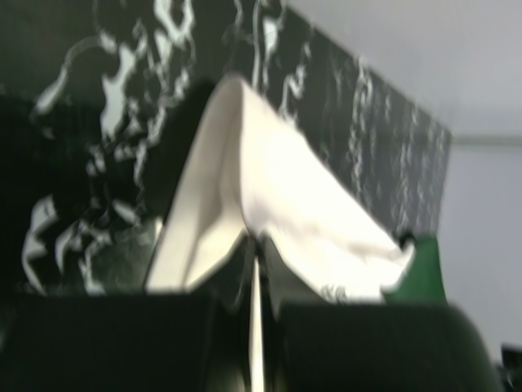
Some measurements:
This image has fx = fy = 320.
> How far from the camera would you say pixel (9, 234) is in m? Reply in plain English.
Looks like 0.111 m.
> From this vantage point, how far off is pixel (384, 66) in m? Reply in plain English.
0.333 m, roughly.
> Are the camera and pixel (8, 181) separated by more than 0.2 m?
No.
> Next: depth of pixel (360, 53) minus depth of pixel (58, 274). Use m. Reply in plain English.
Close to 0.172 m.
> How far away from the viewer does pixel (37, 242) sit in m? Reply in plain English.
I'd say 0.119 m.
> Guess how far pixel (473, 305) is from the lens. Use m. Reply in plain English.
Its depth is about 0.835 m.
